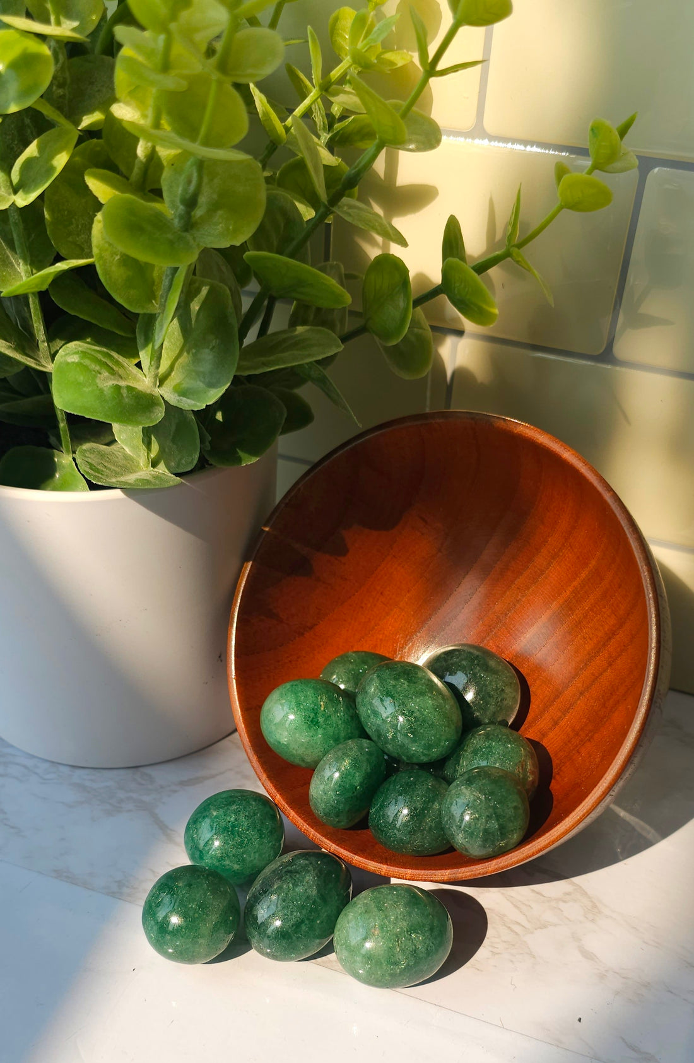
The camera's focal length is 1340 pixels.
Give me the range from the camera to the green leaf near column 199, row 347. Answer in cm.
30.6 cm
Estimate how far the green strawberry quartz stone near column 394, row 937 lies from the bowl rim near column 644, row 701 in the physical scene. Answer in cm.
8.1 cm
Need the farther of the wooden bowl near column 448, row 583 and the bowl rim near column 644, row 701 from the camera.
the wooden bowl
Compute the norm of the vector from the plant stem near column 37, row 316 to the point at column 669, row 890. Answer in cm.
22.1 cm
Camera-to-green strawberry quartz stone near column 394, row 937 range, in cm?
31.3 cm
Which object lies further away from the lens, the point at column 464, row 165 or the plant stem near column 37, row 316?
the point at column 464, row 165
How far is the point at column 166, row 435 from me, looking through this camera, in cm?
31.9 cm
the depth at the point at column 669, row 890, in cm?
35.7 cm
